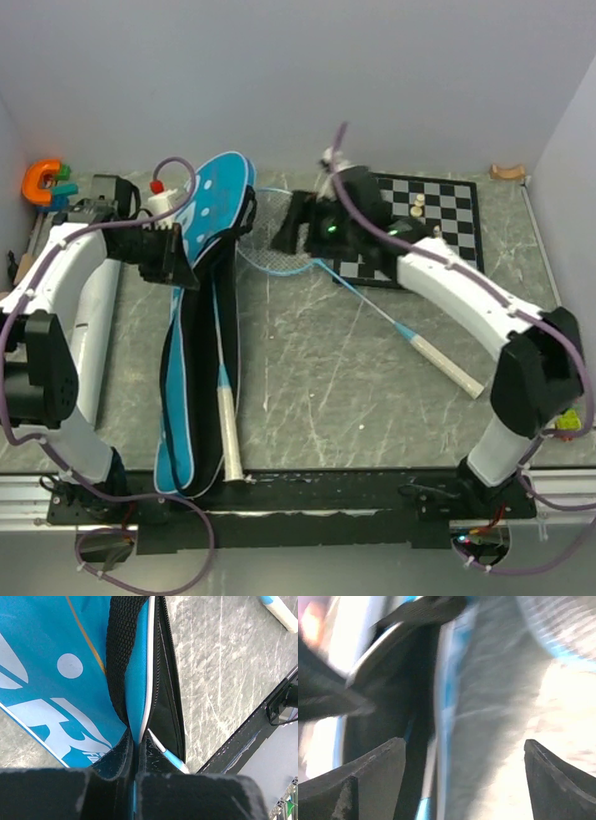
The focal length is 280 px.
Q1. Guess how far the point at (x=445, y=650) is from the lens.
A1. 25 cm

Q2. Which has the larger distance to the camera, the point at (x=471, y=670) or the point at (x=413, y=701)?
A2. the point at (x=471, y=670)

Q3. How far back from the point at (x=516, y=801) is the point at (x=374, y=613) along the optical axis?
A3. 14 cm

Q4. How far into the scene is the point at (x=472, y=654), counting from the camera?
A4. 39 cm

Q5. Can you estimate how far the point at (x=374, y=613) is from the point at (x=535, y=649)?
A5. 29 cm

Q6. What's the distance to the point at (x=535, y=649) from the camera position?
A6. 33 cm

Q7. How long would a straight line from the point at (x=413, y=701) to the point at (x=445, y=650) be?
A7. 9 cm

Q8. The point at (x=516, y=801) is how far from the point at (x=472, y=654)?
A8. 20 cm

